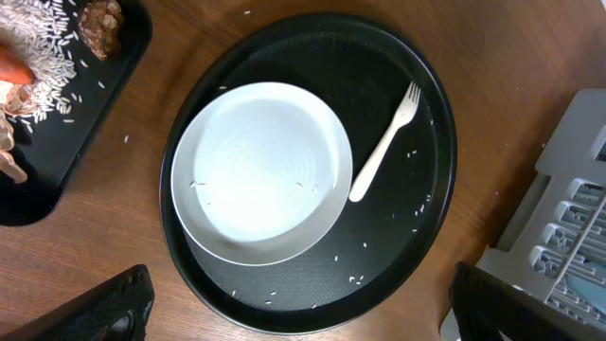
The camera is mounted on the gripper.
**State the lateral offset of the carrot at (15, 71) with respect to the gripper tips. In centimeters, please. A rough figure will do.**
That's 21 cm left.

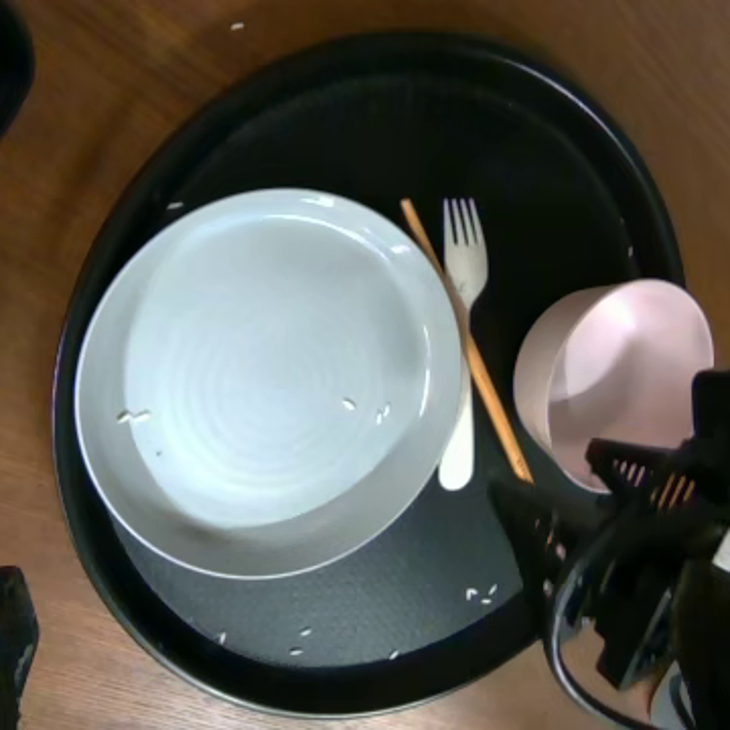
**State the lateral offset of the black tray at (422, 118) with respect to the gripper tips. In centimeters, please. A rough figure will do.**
That's 3 cm right.

